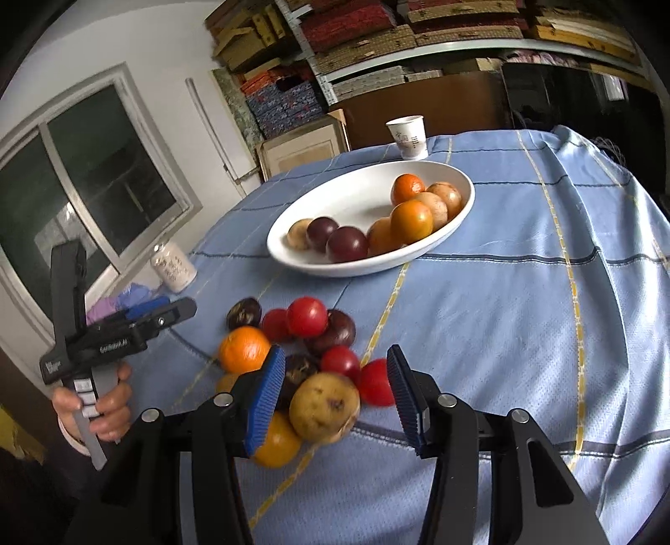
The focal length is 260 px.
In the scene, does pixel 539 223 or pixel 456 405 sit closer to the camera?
pixel 456 405

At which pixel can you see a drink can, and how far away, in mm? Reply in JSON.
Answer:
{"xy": [172, 267], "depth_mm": 382}

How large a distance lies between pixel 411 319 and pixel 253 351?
0.13 metres

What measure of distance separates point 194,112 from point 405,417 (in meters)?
1.78

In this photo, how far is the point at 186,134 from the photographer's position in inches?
45.14

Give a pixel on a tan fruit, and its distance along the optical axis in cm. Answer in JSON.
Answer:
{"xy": [324, 406], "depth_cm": 12.4}

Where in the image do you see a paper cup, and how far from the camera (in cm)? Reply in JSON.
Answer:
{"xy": [409, 136], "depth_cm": 41.3}

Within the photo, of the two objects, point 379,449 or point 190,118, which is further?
point 190,118

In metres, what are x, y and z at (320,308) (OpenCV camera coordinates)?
(-0.012, 0.016, 0.180)

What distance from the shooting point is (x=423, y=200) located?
0.22m

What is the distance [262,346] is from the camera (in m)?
0.20

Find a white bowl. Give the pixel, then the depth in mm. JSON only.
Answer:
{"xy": [292, 251], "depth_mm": 310}

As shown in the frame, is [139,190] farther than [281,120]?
No

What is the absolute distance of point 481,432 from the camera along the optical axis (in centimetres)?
6.4

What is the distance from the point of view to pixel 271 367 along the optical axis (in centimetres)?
10.1

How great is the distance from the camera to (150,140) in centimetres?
102.6

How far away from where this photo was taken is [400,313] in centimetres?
20.3

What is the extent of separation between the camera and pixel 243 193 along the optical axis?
5.128 ft

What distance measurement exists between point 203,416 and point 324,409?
2.83 inches

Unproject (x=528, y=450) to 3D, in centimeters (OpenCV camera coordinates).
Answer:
(5.8, 4.9, 4.9)

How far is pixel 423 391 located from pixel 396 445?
7.5cm
